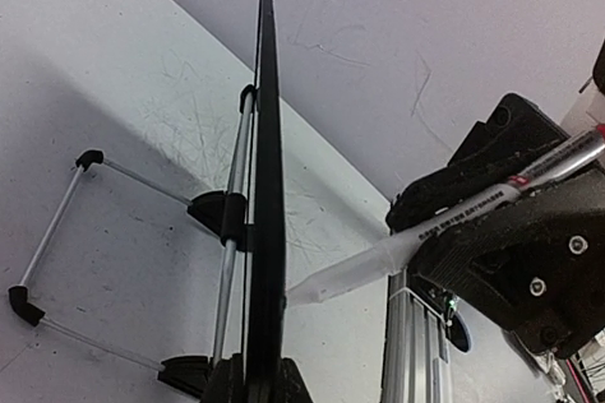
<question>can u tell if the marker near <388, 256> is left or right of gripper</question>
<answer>Right for the marker near <388, 256>.</answer>
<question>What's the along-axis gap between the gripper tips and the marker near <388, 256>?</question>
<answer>About 0.02 m.</answer>
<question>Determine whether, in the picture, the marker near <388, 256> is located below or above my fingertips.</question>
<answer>In the picture, the marker near <388, 256> is above the fingertips.</answer>
